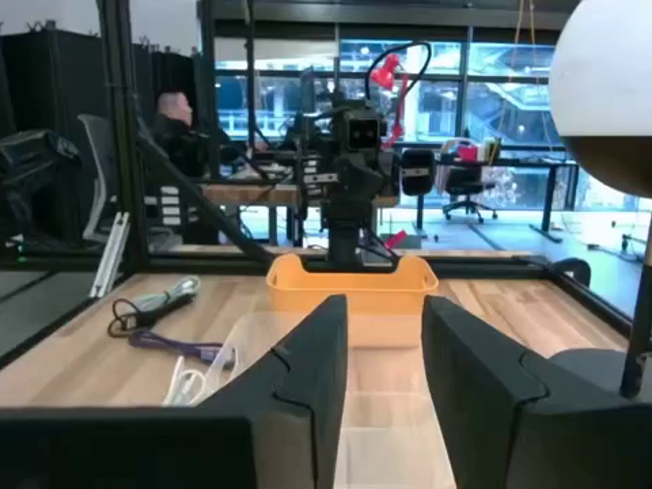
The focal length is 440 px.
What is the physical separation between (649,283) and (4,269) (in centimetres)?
95.3

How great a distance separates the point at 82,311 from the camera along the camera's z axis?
0.631 m

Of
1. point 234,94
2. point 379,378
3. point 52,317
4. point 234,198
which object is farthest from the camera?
point 234,94

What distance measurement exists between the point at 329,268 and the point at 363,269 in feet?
0.179

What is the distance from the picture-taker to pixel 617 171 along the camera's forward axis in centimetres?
32.2

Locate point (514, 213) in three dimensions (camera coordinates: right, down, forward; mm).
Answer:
(1770, -288, 4056)

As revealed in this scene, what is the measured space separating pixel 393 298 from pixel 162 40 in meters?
3.477

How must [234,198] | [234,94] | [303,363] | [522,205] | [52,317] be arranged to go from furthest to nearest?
[522,205]
[234,94]
[234,198]
[52,317]
[303,363]

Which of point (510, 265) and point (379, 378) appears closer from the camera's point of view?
point (379, 378)

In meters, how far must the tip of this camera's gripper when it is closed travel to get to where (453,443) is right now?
0.032

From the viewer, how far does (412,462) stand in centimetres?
34.4

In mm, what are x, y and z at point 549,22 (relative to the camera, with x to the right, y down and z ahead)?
(1988, -1976, 3793)

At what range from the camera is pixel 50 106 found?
2.483 meters

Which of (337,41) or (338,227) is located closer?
(338,227)

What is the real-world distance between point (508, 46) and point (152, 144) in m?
4.055

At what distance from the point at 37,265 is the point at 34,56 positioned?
7.324 feet

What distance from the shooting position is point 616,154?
31.1 cm

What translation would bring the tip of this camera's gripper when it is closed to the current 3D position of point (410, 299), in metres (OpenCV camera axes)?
(0.079, 0.043, 0.386)

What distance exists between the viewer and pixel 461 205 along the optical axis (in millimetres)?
3959

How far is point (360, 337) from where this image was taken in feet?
1.686

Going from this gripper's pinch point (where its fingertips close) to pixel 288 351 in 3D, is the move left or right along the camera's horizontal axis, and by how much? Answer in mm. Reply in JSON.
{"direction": "left", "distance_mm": 23}

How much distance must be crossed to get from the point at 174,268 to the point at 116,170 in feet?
0.606

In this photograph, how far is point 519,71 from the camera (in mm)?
3916

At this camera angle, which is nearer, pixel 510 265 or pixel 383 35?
pixel 510 265

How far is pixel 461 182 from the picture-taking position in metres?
3.802

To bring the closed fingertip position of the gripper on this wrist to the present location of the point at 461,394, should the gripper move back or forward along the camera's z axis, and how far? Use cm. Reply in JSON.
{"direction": "back", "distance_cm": 2.8}

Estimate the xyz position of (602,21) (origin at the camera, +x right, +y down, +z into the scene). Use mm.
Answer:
(202, -163, 309)
